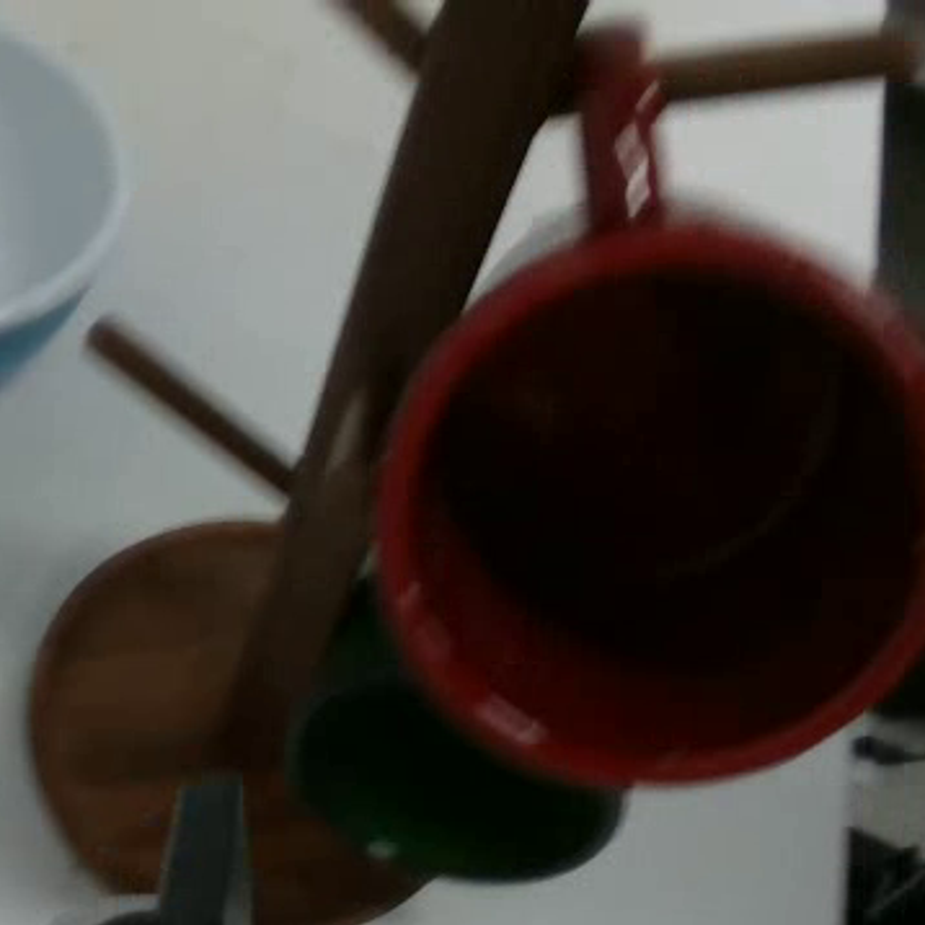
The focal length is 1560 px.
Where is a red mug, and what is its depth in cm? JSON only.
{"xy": [673, 502], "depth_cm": 35.9}
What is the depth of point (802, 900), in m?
0.512
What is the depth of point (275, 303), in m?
0.584
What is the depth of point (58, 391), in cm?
54.0
